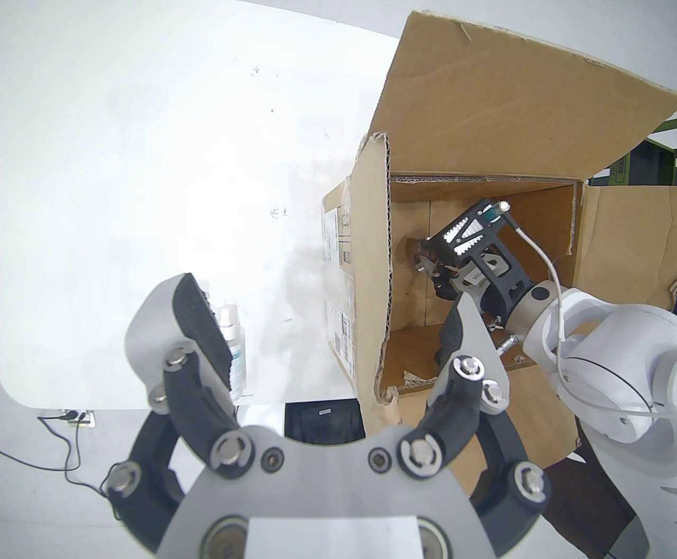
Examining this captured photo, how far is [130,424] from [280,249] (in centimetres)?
112.3

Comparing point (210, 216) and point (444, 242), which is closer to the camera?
point (444, 242)

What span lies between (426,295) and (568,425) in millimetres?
266

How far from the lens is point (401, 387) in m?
0.29

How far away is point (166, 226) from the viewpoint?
0.34m

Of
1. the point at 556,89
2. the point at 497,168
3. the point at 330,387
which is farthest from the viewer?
the point at 330,387

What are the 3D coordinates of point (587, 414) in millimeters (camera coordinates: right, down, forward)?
(220, 113, 197)

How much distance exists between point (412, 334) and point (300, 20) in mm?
511

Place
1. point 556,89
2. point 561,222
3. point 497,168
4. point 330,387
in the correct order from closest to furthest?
point 556,89 → point 497,168 → point 561,222 → point 330,387

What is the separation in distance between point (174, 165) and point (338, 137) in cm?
23.6

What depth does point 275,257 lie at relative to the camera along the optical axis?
0.39 m

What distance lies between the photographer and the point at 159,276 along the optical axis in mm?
355

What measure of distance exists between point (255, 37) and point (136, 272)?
368mm

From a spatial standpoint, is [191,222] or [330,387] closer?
[191,222]

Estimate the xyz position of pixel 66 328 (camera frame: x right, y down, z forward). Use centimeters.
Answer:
(-37.6, 6.6, 33.8)

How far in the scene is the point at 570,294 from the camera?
0.744 ft

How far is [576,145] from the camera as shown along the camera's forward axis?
25.0 centimetres

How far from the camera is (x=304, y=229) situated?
0.39m

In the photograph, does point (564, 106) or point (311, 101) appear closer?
point (564, 106)

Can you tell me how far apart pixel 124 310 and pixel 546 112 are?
0.55 meters

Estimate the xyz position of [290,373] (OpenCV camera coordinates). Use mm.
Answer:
(-66, 154, 426)

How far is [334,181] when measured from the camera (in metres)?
0.39

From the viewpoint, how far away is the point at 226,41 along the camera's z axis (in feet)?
1.06
